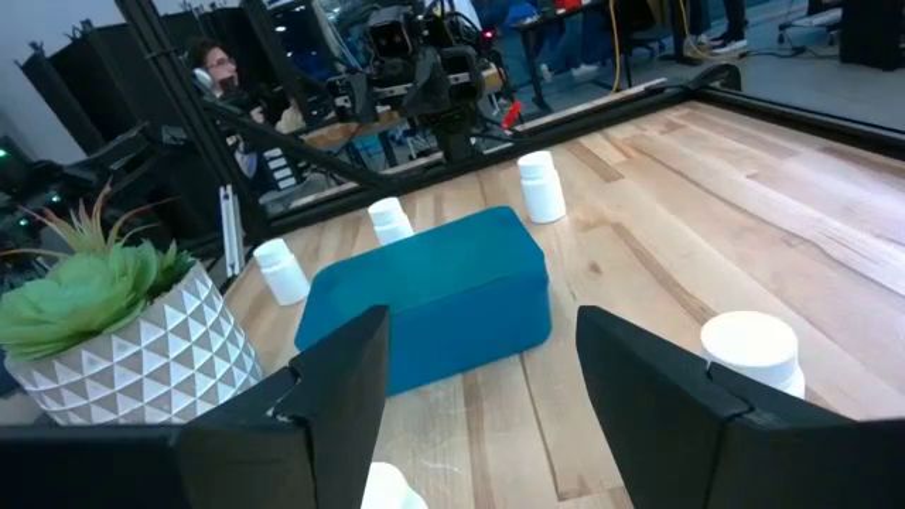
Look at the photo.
Of the green plant at (105,282) and the bottle at (280,269), the one with less distance to the fingertips is the green plant.
